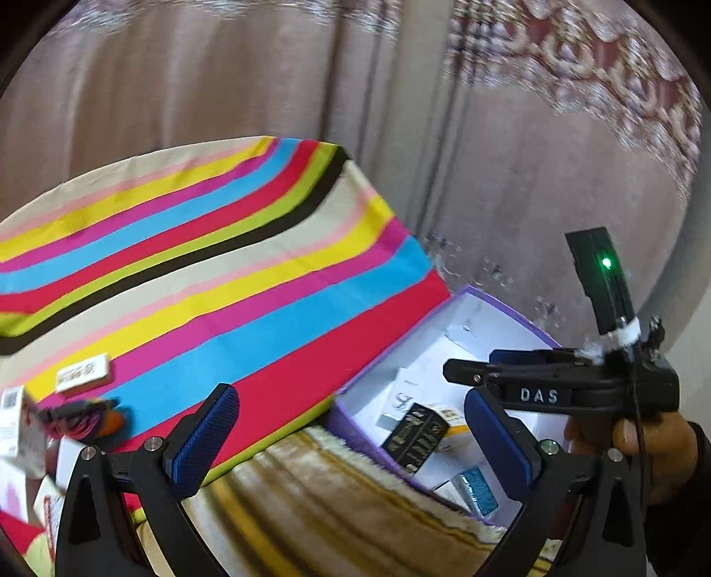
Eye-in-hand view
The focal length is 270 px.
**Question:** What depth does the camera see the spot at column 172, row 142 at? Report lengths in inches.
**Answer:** 17.7

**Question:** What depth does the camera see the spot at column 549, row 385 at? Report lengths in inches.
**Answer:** 4.5

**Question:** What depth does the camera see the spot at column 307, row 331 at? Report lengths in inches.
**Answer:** 12.0

